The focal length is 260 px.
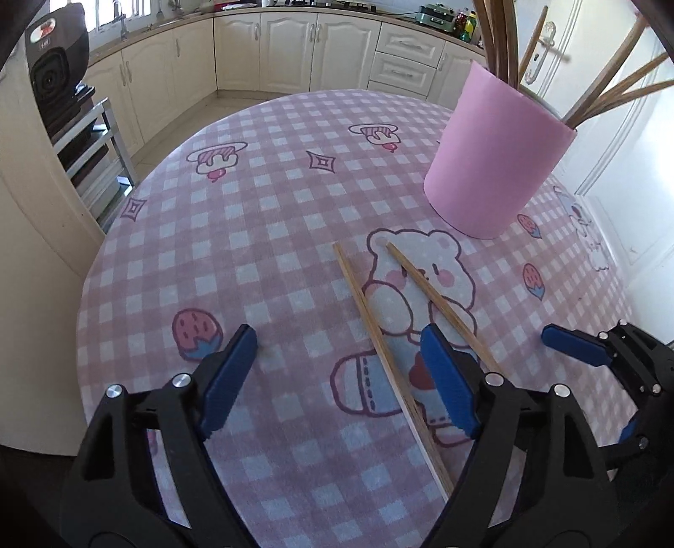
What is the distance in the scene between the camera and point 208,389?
2.62 inches

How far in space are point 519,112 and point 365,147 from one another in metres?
0.141

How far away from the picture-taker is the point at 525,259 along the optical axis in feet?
0.563

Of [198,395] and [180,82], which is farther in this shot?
[180,82]

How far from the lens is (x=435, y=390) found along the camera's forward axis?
0.113m

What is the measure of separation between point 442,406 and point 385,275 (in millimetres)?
79

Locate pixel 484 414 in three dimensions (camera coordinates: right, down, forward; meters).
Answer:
(0.044, 0.047, 0.060)

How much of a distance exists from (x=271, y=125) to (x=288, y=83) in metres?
1.769

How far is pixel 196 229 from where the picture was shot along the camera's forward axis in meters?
0.145

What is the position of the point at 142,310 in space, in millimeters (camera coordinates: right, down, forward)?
(-108, 28, 111)

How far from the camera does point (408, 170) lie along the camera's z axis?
0.205 metres

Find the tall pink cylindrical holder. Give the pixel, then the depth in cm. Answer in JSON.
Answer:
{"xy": [493, 155], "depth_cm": 12.3}

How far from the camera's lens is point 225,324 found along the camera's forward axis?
0.386ft

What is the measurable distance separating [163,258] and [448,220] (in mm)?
192

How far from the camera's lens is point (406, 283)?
145mm

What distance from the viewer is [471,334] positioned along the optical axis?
13.0cm

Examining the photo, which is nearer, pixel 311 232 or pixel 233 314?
pixel 233 314

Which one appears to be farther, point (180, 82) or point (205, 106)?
point (205, 106)
